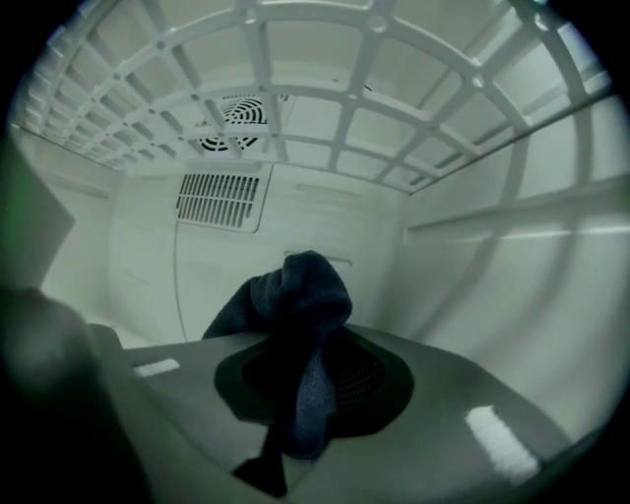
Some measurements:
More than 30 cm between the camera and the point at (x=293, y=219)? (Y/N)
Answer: N
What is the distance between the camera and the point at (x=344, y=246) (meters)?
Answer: 0.124 m from the camera.
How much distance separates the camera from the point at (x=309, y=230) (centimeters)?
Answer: 12.3 cm, roughly.
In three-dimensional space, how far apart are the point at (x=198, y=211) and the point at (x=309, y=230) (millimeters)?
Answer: approx 109 mm
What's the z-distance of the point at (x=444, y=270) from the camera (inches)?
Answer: The depth is 2.6 in.
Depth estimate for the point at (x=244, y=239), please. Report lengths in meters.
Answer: The depth is 0.121 m.
